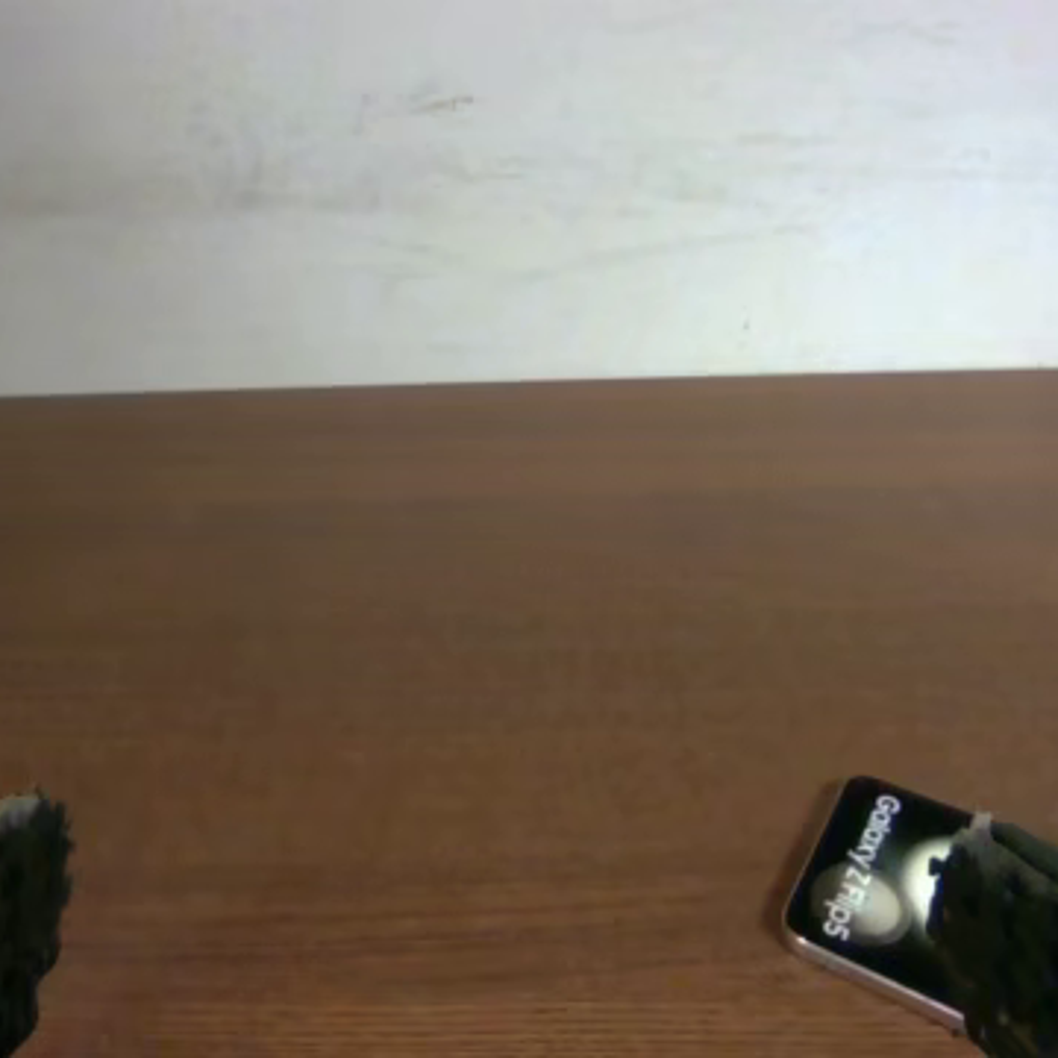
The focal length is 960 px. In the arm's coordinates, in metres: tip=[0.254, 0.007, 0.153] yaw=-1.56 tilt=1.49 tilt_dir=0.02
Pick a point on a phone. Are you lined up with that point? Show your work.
Phone: at (856, 912)
Spot straight below the gripper: below the image
Error right in the image ≈ 0.088 m
Error up in the image ≈ 0.112 m
Image right, in the arm's axes = (cos(yaw), sin(yaw)) = (cos(-1.56), sin(-1.56)) = (0.011, -1.000)
Image up, in the arm's axes = (-sin(yaw), cos(yaw)) = (1.000, 0.011)
Move = error right · image right + error up · image up = 0.088 · (0.011, -1.000) + 0.112 · (1.000, 0.011) = (0.113, -0.087) m
New position = tip + move = (0.254, 0.007) + (0.113, -0.087) = (0.367, -0.080) m
Length of the move = √(0.113² + (-0.087)²) = 0.143 m
Lined up (within 0.02 m)? 0.143 ≥ 0.02, so no
